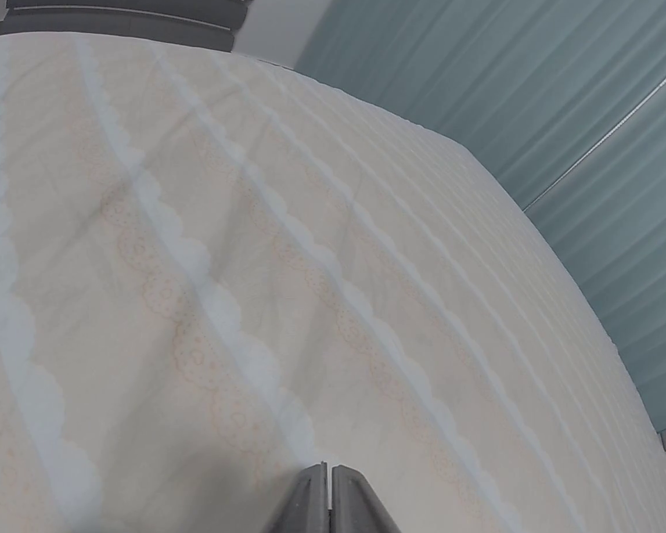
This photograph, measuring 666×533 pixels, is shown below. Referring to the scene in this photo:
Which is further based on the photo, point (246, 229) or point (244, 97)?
point (244, 97)

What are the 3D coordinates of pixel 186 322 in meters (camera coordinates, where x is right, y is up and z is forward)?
(-0.059, -0.021, 0.112)

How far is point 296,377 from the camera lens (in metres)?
0.123

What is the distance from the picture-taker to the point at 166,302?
0.113m

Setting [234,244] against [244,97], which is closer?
[234,244]

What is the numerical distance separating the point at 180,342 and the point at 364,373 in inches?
3.47

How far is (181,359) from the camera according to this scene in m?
0.101

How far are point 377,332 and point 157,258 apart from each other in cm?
12.1

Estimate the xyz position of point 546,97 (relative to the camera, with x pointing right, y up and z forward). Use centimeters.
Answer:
(90.0, 76.0, 106.8)

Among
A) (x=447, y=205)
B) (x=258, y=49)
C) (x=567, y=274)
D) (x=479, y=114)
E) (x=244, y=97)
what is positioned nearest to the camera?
(x=244, y=97)

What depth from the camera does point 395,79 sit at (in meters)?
1.503

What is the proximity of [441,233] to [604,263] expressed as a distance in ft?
4.056

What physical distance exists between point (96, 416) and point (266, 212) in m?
0.141

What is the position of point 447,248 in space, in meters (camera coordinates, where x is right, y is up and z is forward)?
(0.119, 0.021, 0.303)

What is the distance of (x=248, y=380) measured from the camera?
11.1cm

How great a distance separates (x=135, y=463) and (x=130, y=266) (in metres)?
0.078

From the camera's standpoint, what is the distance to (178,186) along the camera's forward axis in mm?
160

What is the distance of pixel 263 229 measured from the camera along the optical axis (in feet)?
0.568

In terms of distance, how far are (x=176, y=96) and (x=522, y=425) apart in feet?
1.275

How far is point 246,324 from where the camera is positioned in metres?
0.127

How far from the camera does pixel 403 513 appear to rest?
10.4 centimetres

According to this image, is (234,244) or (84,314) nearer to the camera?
(84,314)

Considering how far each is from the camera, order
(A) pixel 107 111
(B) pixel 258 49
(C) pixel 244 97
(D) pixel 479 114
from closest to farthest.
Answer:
(A) pixel 107 111 < (C) pixel 244 97 < (D) pixel 479 114 < (B) pixel 258 49
